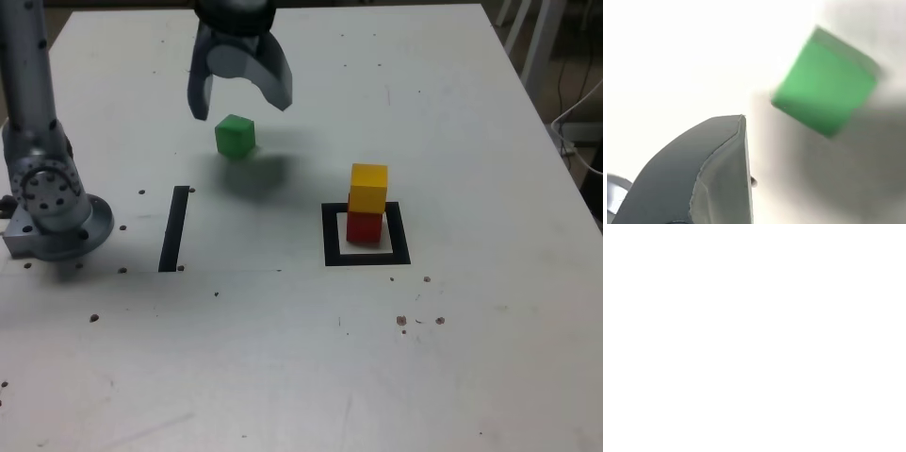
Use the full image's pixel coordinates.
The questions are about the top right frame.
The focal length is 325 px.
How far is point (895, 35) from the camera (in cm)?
17.7
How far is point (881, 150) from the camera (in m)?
0.212
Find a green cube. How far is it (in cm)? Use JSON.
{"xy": [825, 82], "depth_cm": 16.1}
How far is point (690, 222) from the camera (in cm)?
7.4
